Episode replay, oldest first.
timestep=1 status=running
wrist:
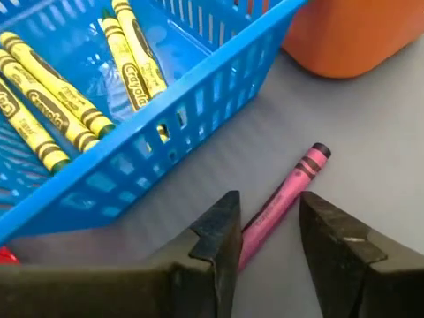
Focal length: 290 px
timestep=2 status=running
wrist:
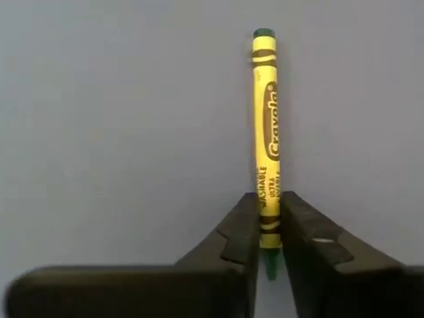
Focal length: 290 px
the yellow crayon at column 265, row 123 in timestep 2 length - 85 millimetres
